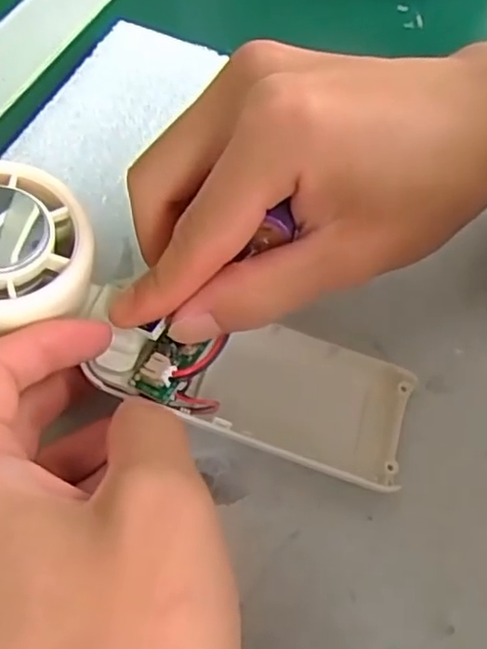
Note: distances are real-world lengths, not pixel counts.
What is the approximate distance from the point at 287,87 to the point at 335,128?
0.051 ft

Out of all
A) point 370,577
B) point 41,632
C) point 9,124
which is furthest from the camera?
point 9,124

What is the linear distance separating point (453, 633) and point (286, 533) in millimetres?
54

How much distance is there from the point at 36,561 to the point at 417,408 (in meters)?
0.146

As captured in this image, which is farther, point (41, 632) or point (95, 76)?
point (95, 76)

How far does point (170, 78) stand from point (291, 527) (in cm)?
21.0

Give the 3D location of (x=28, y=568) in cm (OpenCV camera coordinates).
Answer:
(-4.1, 4.6, 12.6)

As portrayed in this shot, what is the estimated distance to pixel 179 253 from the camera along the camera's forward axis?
0.184m

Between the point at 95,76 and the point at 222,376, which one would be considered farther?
the point at 95,76

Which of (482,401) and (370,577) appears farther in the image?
(482,401)

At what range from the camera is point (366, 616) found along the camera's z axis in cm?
19.7

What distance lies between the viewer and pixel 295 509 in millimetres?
212

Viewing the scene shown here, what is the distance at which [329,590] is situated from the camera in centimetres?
20.0

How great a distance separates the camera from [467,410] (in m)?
0.232

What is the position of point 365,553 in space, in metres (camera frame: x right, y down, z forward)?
(0.037, 0.070, 0.206)

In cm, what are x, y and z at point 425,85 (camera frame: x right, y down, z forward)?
(5.1, -6.7, 18.8)

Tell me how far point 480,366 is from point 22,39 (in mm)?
277

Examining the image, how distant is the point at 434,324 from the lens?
25.0 cm

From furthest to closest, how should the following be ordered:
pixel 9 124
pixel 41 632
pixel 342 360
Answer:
pixel 9 124 → pixel 342 360 → pixel 41 632

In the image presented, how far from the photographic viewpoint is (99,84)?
0.986ft

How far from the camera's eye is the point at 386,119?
175mm

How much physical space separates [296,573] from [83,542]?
0.305 feet

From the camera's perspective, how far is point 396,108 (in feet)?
0.587
